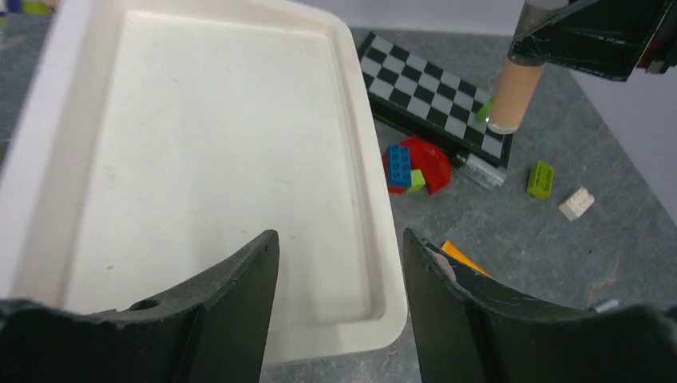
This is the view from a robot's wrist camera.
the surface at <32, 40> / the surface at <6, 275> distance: 546mm
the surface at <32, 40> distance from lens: 499mm
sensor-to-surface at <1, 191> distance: 148mm
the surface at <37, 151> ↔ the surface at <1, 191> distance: 23mm
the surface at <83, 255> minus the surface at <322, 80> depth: -100mm
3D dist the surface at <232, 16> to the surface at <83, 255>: 207mm
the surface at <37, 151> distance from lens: 160mm
